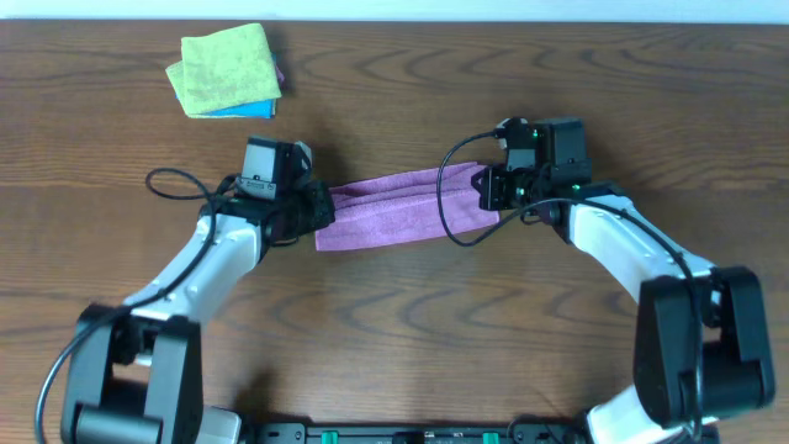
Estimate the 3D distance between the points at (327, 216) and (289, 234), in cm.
7.0
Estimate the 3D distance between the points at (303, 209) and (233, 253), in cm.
21.4
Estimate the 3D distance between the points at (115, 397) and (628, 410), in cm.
48.4
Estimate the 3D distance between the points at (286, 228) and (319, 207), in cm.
6.2
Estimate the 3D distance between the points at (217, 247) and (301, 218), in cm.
21.9
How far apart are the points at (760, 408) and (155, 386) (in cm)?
48.8
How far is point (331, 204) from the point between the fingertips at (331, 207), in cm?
1.2
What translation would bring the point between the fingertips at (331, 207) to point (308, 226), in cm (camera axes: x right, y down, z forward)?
-2.1, 2.9, -9.6
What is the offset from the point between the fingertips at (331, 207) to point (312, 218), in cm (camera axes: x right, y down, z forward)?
-1.5, 1.8, -10.0
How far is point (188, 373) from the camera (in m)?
0.442
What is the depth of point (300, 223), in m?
0.769
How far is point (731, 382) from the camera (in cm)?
45.4
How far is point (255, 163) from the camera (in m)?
0.676
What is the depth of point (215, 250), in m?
0.548
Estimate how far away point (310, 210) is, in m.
0.783
